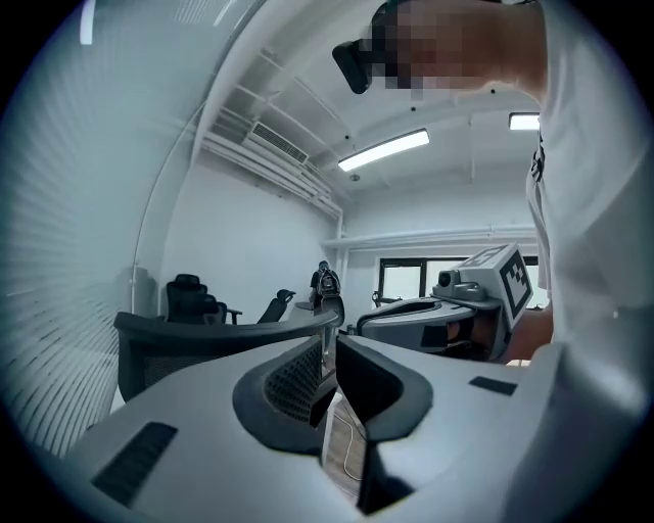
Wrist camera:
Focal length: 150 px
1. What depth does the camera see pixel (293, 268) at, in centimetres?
About 261.1 centimetres
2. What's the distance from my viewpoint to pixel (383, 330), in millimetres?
About 103 millimetres
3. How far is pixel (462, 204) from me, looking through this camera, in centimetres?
About 204.6 centimetres
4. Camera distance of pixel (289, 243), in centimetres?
About 256.2 centimetres
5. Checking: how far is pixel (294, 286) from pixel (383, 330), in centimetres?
About 262.1 centimetres
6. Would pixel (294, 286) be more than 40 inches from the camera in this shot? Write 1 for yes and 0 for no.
1
